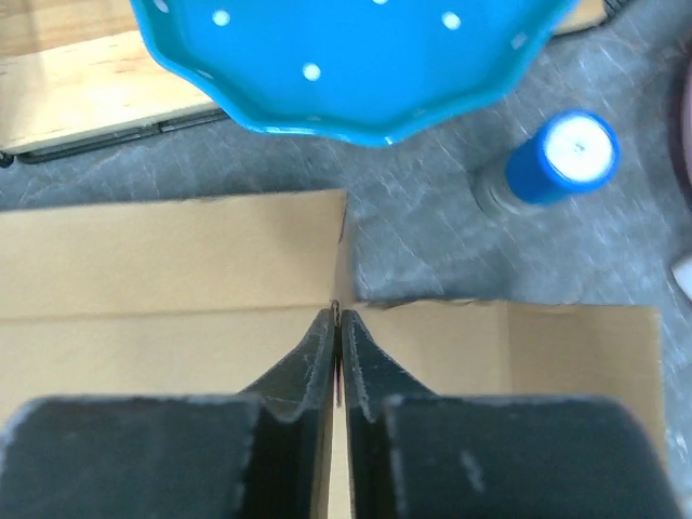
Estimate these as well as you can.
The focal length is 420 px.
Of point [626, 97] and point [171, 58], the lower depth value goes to point [171, 58].
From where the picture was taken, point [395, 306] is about 19.2 cm away.
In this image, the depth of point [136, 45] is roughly 19.3 cm.
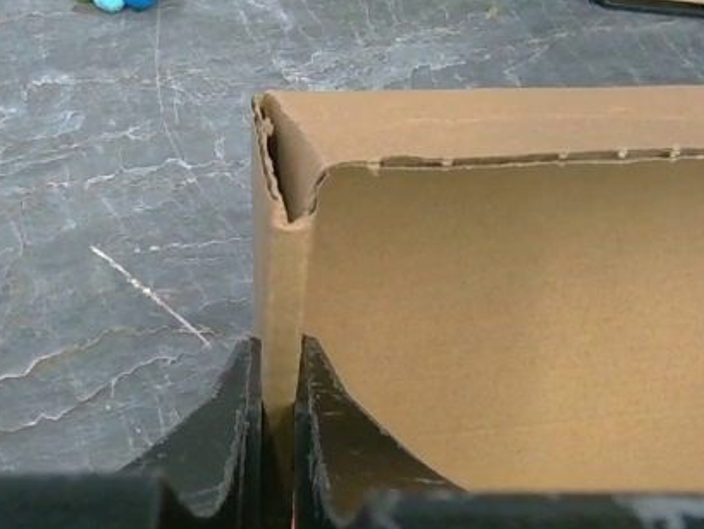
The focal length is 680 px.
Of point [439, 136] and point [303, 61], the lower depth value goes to point [439, 136].
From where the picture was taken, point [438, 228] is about 16.6 cm away.
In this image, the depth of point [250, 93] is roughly 32.8 cm.
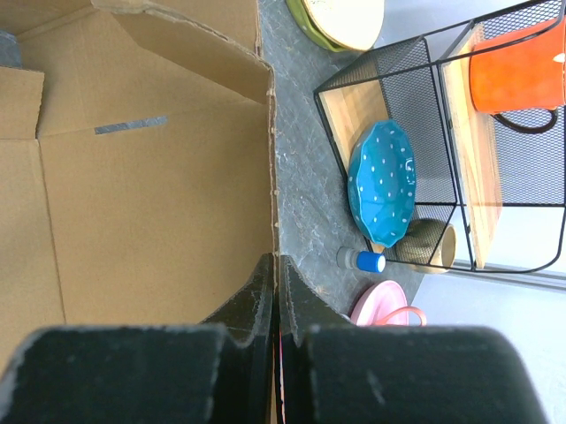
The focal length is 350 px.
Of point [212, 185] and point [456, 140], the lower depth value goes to point [212, 185].
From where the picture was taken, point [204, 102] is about 16.5 cm away.
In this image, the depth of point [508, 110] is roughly 40.0 cm.
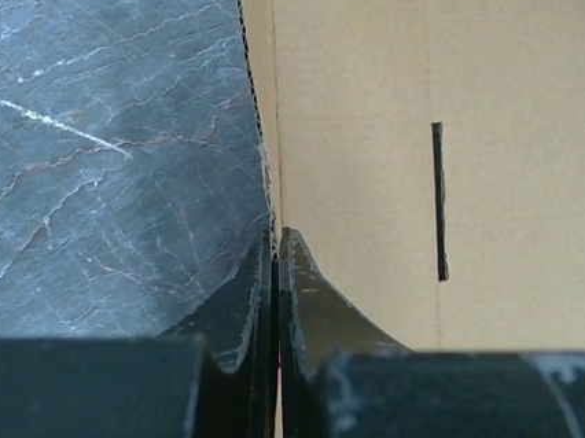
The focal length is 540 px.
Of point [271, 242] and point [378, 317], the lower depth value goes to point [271, 242].
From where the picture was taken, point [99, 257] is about 20.0 cm away.
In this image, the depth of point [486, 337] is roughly 20.6 cm.
